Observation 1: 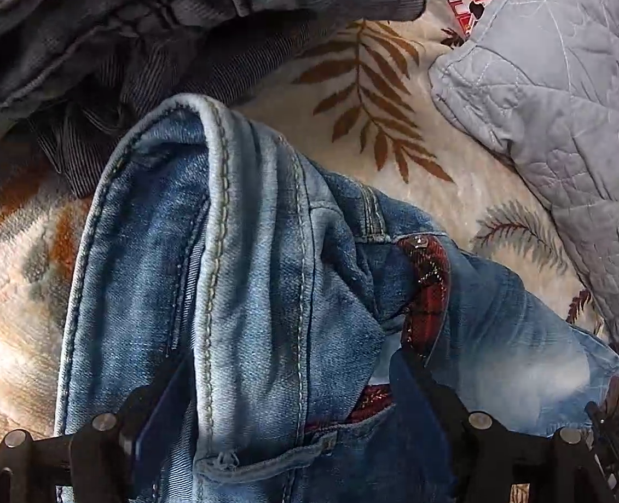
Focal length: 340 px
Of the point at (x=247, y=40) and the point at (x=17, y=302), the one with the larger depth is the point at (x=247, y=40).
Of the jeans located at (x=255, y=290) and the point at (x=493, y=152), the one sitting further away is the point at (x=493, y=152).
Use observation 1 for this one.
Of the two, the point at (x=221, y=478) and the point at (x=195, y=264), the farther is the point at (x=195, y=264).
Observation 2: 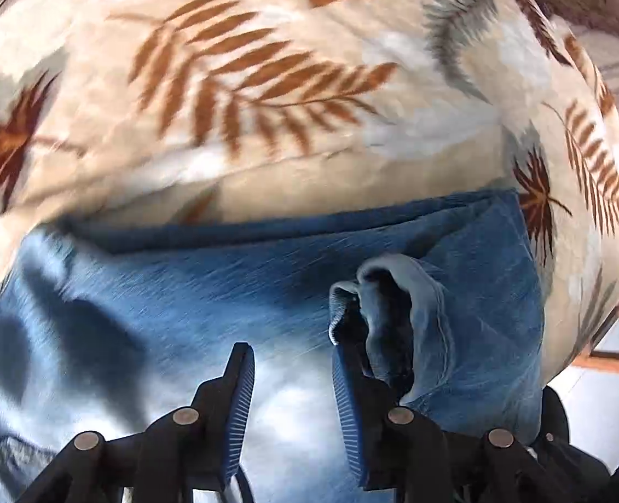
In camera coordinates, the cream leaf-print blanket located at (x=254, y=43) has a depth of 0.185 metres.
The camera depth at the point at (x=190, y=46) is 0.173 metres.
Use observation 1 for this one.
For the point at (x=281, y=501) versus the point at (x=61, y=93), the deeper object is the point at (x=281, y=501).
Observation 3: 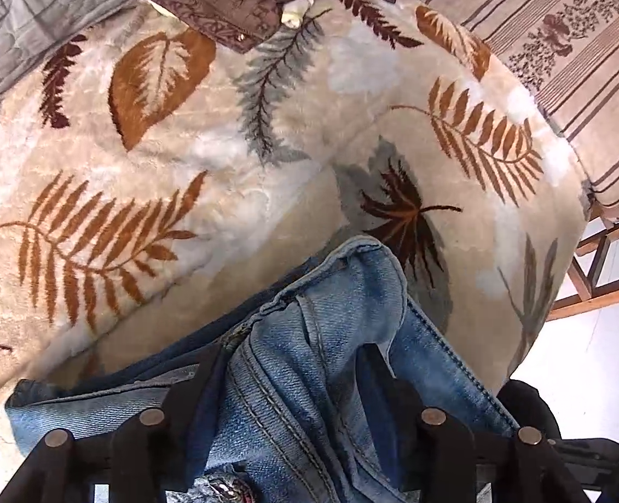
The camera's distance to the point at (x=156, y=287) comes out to 0.200 metres.
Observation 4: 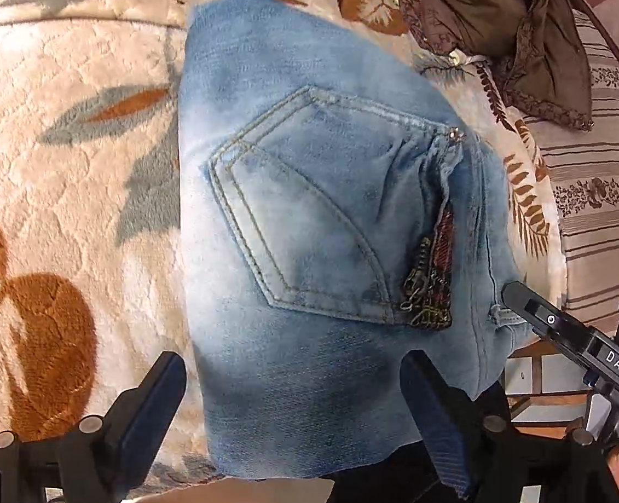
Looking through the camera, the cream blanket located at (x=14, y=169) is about 0.107 metres away.
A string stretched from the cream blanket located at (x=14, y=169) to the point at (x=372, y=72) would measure 0.184 metres.
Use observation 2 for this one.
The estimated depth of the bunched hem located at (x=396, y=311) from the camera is 0.130 metres.
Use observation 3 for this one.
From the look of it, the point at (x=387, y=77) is 0.305 metres from the camera.
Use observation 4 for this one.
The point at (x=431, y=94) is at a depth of 0.174 metres.
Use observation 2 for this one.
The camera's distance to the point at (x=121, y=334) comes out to 0.127 metres.
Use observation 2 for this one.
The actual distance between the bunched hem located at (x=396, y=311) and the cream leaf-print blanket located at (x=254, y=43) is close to 0.180 metres.
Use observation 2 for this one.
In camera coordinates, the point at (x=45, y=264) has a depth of 0.104 metres.
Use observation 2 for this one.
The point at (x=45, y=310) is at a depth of 0.105 metres.
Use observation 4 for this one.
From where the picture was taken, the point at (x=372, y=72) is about 0.158 metres away.
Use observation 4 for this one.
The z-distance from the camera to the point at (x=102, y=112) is 0.139 metres.
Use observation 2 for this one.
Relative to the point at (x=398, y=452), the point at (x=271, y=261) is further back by 0.072 metres.
